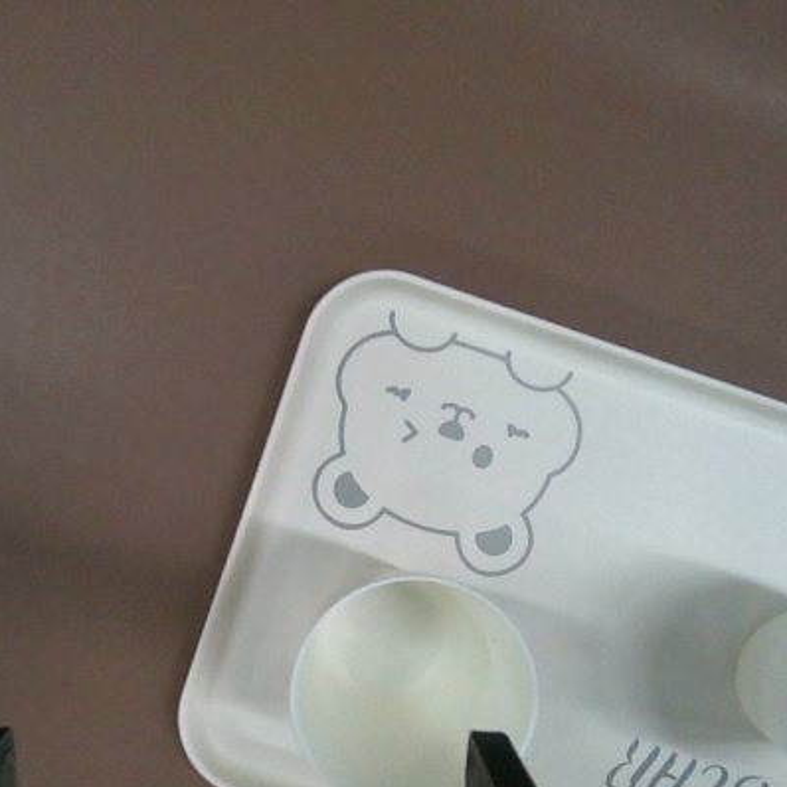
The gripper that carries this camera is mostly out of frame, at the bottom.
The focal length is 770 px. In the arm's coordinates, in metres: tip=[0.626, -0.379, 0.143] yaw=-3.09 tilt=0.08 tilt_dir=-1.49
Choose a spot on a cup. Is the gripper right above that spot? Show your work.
Cup: pixel (412, 691)
Spot straight below the gripper: (266, 629)
Offset right in the image: about 0.060 m
Offset up in the image: about -0.027 m
Image right, in the arm's axes = (cos(yaw), sin(yaw)) = (cos(-3.09), sin(-3.09)) = (-0.999, -0.052)
Image up, in the arm's axes = (-sin(yaw), cos(yaw)) = (0.052, -0.999)
Move = offset right * image right + offset up * image up = 0.060 * (-0.999, -0.052) + (-0.027) * (0.052, -0.999) = (-0.061, 0.024) m
Goal = tip + move = (0.626, -0.379) + (-0.061, 0.024) = (0.565, -0.355) m
Length of the move = sqrt((-0.061)^2 + 0.024^2) = 0.066 m
Lined up (within 0.02 m)? 0.066 >= 0.02, so no
